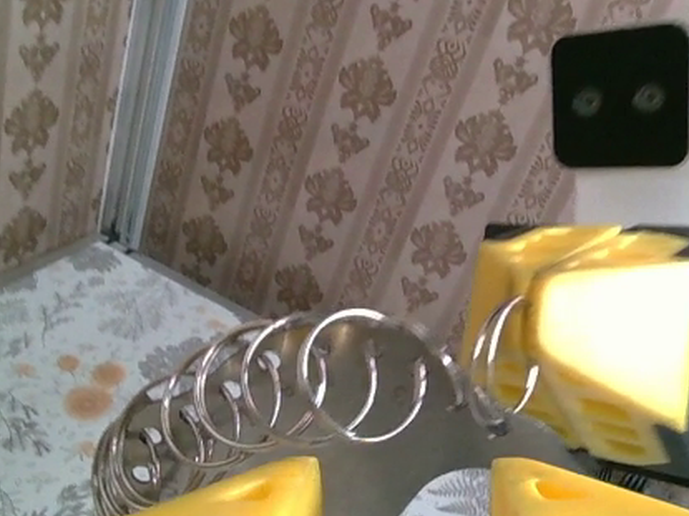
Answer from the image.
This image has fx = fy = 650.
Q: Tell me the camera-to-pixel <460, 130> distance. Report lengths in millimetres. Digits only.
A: 678
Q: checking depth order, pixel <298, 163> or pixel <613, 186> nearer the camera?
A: pixel <613, 186>
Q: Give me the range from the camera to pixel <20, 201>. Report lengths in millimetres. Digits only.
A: 724
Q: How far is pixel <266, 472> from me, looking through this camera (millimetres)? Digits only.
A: 86
